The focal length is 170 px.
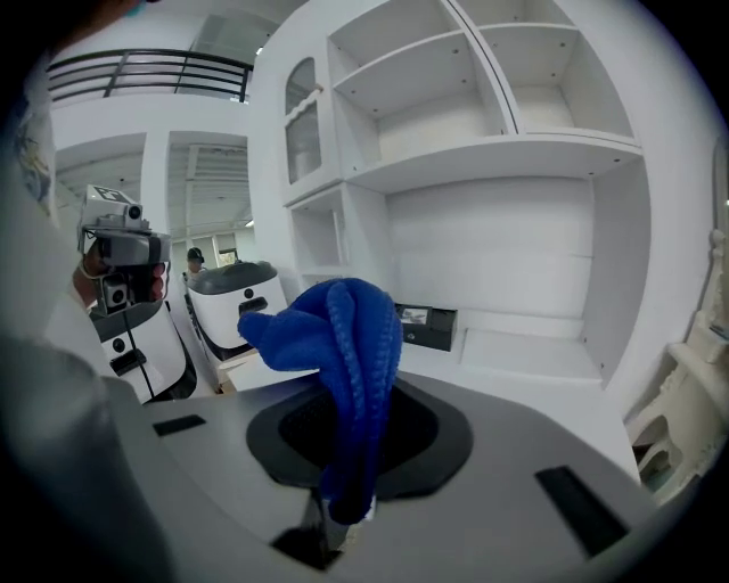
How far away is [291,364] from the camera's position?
83 millimetres

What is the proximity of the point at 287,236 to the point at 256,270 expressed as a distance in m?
0.334

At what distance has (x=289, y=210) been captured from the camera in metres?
0.567

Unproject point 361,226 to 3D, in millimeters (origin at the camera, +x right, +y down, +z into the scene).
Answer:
(-11, -178, 486)

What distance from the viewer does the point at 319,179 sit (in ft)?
1.419

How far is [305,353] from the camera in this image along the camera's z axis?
0.082 m

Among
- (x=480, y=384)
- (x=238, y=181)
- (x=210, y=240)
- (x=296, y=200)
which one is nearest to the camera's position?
(x=480, y=384)

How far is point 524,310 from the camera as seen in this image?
42.8 centimetres

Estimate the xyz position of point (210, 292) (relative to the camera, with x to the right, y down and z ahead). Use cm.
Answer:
(-75.7, 2.5, 67.2)

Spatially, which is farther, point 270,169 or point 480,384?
point 270,169

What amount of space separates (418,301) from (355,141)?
0.589m

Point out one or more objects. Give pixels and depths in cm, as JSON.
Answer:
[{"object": "black box", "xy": [427, 325], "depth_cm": 49.1}, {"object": "bunched blue cloth", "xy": [338, 366], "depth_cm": 7.8}]

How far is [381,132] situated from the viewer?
530 millimetres

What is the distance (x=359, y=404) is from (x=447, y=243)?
567mm

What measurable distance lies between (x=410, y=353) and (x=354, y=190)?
501 mm

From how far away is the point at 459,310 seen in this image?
0.547 metres

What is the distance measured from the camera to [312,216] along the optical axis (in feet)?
2.131

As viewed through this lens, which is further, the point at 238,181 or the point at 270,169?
the point at 238,181
